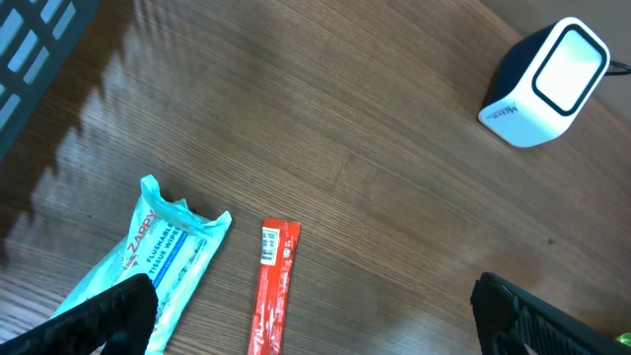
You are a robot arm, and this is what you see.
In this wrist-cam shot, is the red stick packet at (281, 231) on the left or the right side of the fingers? Left
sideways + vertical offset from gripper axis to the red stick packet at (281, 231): 3.2cm to the left and 10.3cm down
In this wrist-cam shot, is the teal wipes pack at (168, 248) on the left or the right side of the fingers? Left
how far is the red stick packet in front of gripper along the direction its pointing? 17.4cm
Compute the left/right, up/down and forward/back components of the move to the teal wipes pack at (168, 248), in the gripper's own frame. 11.2cm to the left, 8.2cm down and 12.3cm forward
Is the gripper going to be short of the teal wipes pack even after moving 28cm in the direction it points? No
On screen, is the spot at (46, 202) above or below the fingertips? Above
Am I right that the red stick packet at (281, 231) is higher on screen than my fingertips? Yes
